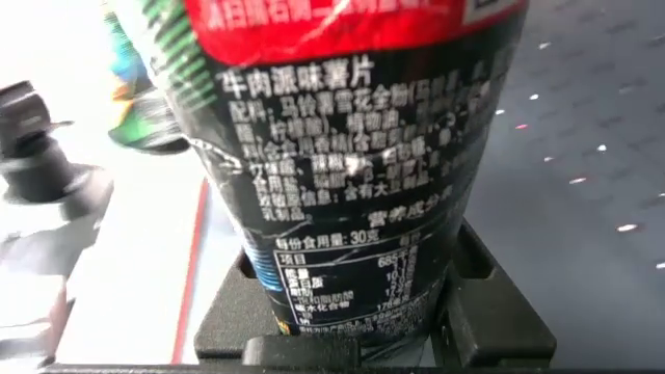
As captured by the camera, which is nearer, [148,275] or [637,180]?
[637,180]

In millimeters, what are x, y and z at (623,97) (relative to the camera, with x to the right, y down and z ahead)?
(196, -60, 225)

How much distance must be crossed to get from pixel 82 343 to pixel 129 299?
0.127 ft

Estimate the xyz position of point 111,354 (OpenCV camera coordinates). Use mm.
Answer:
(-152, 117, 232)

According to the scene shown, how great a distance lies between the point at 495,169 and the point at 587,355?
0.165m

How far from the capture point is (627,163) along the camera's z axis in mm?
223

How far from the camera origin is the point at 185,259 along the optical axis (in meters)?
0.280

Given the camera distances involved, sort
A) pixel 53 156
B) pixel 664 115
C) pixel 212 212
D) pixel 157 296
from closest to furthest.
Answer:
pixel 664 115 < pixel 157 296 < pixel 212 212 < pixel 53 156

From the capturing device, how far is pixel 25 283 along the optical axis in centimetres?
38.6

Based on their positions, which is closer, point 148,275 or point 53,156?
point 148,275

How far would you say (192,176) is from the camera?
1.157ft

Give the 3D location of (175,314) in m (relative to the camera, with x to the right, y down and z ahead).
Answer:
(-0.114, 0.094, 0.247)

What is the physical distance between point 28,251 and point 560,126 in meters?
0.597

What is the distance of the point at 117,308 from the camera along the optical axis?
10.21 inches

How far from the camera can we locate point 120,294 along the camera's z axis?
0.267 meters

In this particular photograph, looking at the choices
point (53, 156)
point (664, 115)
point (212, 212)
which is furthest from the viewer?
point (53, 156)

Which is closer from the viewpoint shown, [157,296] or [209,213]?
[157,296]

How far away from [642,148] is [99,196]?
57.0 cm

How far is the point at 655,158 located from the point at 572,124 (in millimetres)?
67

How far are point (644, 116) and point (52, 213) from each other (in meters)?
0.606

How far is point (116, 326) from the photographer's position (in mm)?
248

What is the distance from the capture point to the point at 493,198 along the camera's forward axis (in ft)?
0.962

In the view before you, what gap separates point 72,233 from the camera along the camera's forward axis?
1.423 feet
